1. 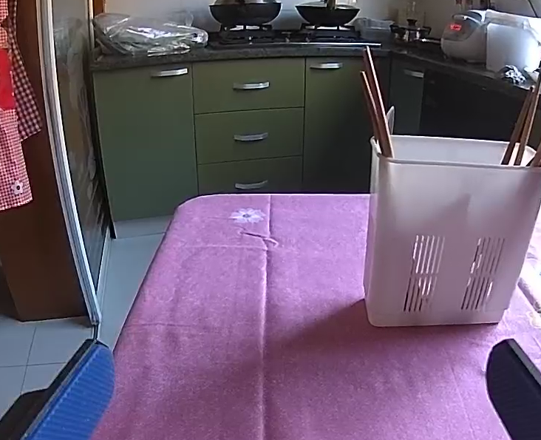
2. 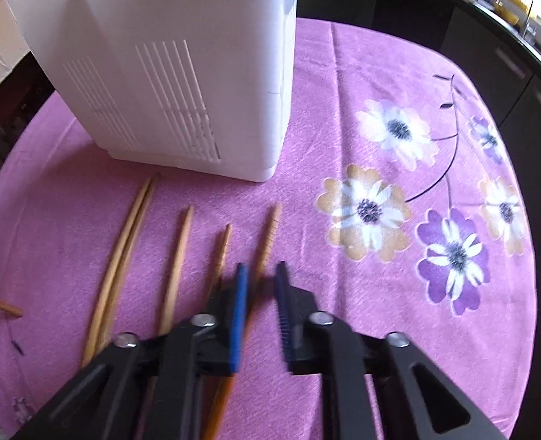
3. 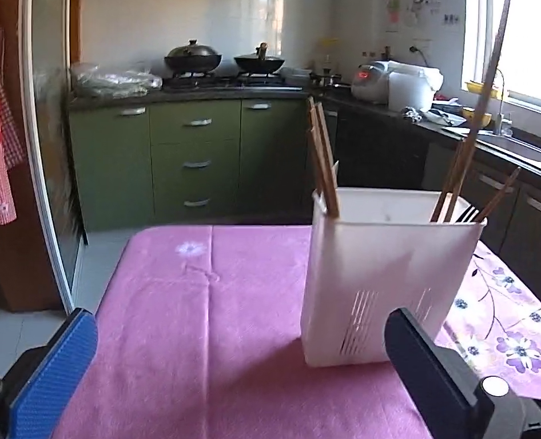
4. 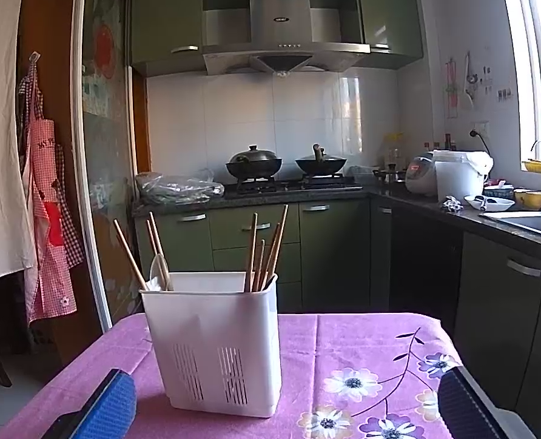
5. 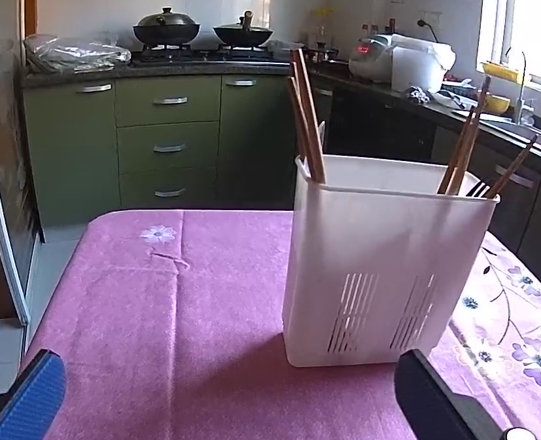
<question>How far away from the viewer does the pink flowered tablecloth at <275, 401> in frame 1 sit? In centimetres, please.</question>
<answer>31.6 centimeters</answer>
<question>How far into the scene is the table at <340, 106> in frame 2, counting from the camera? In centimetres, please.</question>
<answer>18.3 centimeters</answer>
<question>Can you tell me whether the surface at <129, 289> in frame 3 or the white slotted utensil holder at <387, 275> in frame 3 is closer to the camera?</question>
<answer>the white slotted utensil holder at <387, 275> in frame 3</answer>
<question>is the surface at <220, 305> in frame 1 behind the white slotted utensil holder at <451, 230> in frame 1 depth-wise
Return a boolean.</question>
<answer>true</answer>
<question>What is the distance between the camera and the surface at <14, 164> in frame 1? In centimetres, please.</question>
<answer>110.1 centimeters</answer>
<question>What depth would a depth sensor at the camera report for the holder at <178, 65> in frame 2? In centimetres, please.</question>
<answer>7.7 centimeters</answer>
